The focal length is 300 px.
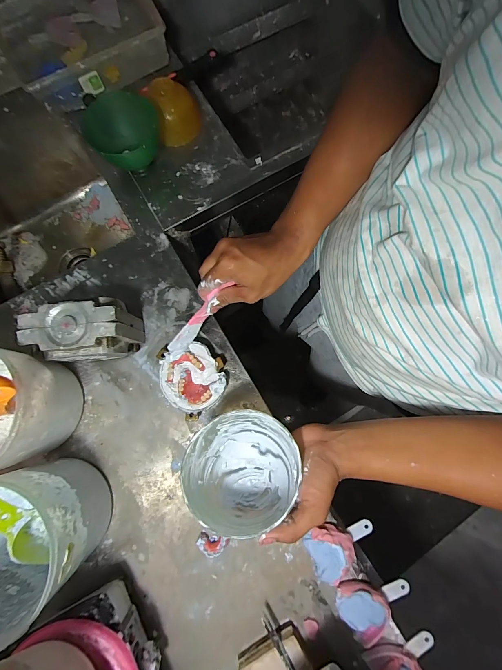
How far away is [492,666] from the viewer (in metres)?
1.079

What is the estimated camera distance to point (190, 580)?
431 millimetres

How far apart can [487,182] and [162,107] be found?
527mm

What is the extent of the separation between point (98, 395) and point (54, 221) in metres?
0.620

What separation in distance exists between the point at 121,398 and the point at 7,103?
624 mm

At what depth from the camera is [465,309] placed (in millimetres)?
227

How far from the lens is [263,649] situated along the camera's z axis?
0.398 meters

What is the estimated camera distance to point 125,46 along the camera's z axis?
1.688ft

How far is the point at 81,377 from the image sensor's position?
48.1cm

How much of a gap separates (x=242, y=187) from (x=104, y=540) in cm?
61.1

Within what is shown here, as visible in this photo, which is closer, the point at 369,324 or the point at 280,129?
the point at 369,324

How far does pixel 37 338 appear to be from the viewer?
1.245ft

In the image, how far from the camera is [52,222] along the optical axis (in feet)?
2.725

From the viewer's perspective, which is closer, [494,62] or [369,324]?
[494,62]

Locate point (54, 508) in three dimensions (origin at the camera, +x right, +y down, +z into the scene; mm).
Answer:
(-214, 189, 326)

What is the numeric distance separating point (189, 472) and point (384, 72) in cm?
49.3

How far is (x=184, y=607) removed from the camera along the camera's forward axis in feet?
1.386

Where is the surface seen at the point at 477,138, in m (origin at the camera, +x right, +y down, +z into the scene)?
(0.151, -0.131, 0.199)

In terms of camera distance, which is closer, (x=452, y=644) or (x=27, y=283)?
(x=27, y=283)

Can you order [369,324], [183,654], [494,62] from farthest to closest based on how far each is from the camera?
[183,654] → [369,324] → [494,62]

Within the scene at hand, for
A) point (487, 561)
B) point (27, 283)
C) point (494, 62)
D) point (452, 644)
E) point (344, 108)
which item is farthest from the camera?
point (487, 561)

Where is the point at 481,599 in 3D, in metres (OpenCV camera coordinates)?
(0.902, 1.033, 1.170)

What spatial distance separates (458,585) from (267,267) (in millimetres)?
1564
